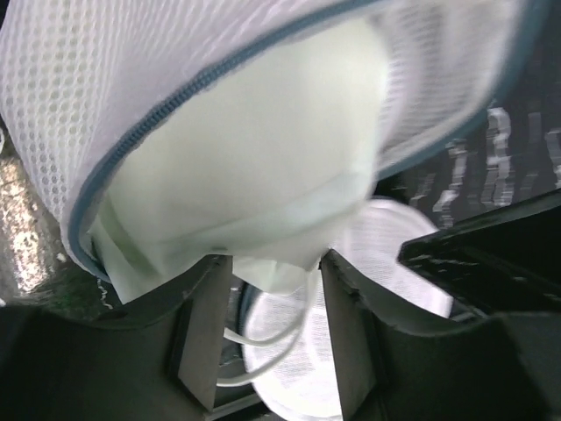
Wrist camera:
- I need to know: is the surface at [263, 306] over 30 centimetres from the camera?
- no
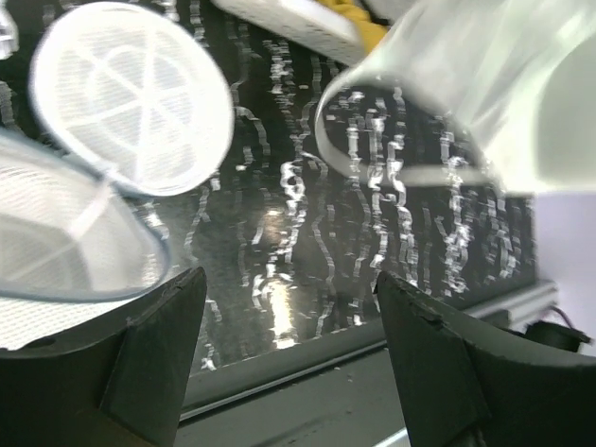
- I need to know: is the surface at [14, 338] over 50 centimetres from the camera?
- no
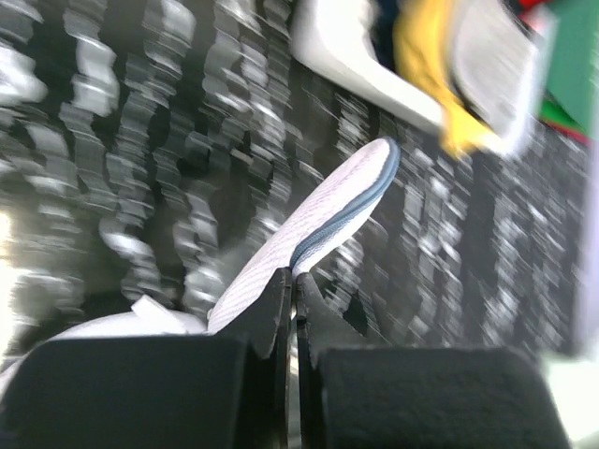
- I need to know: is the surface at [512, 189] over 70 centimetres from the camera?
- no
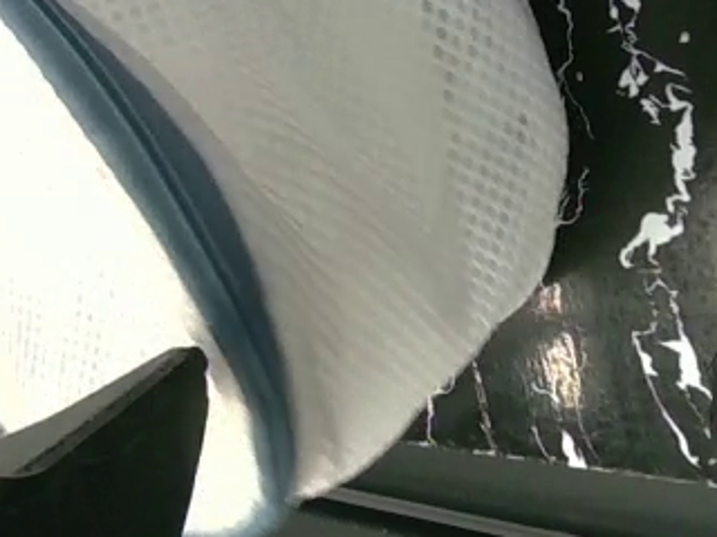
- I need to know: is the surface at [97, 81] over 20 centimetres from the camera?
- no
